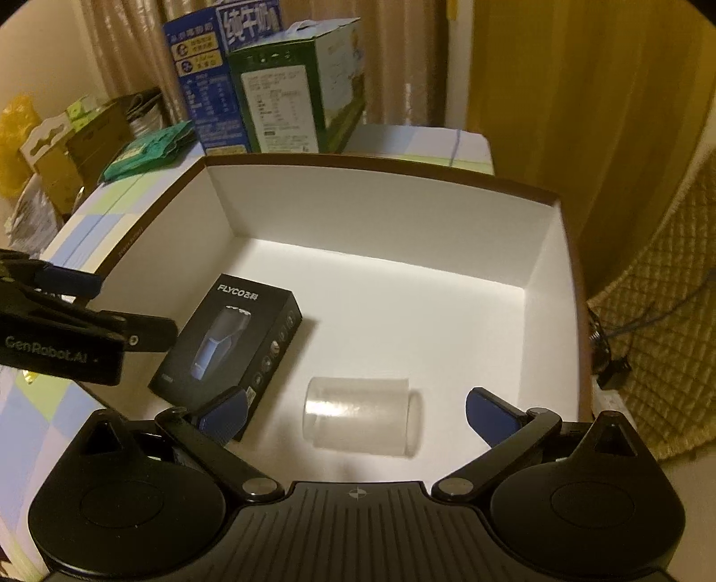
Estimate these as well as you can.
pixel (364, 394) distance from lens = 9.4 inches
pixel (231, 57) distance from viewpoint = 12.6 inches
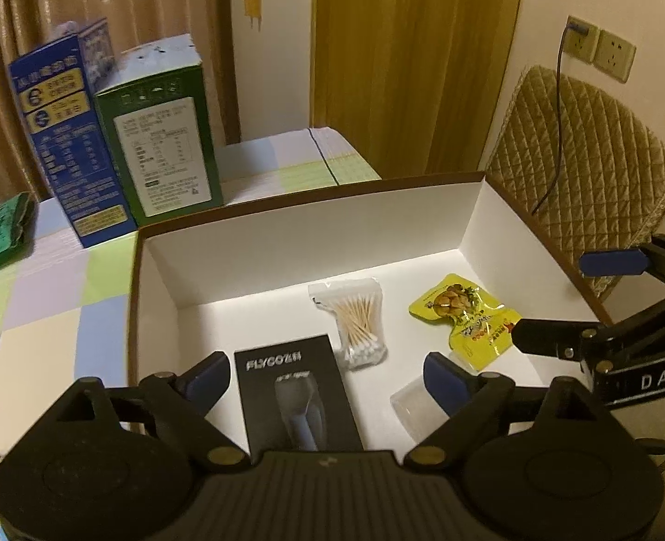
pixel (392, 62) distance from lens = 22.0 inches
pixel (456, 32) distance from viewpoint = 21.7 inches
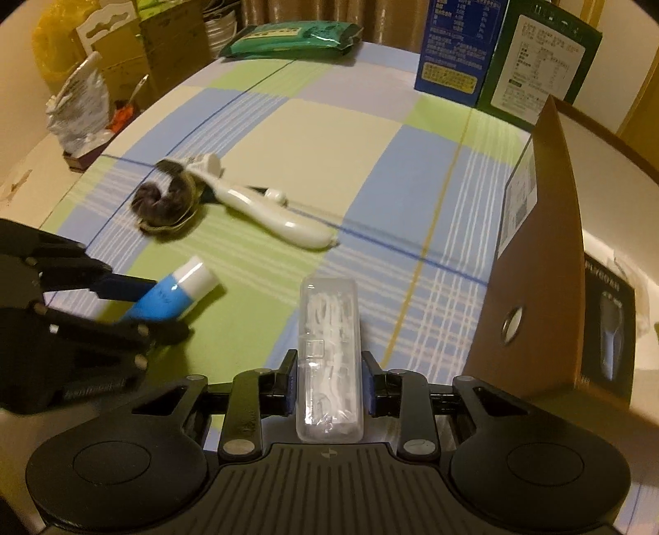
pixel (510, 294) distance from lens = 6.1 inches
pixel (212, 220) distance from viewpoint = 9.7 inches
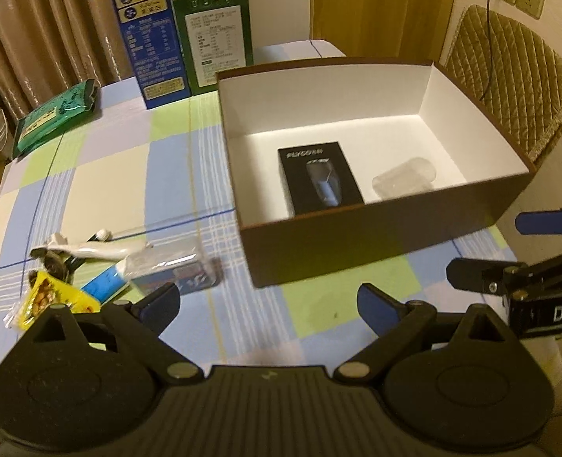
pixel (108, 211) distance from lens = 14.1 inches
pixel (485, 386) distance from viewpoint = 1.9 inches
